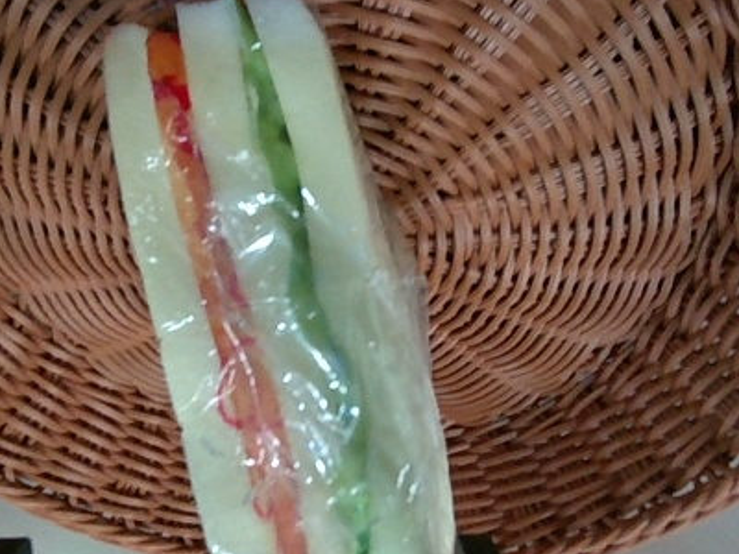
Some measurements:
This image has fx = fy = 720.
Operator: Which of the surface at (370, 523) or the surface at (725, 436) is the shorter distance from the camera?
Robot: the surface at (370, 523)
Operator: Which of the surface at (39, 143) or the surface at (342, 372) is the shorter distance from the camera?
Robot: the surface at (342, 372)
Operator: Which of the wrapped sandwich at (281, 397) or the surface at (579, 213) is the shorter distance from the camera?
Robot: the wrapped sandwich at (281, 397)
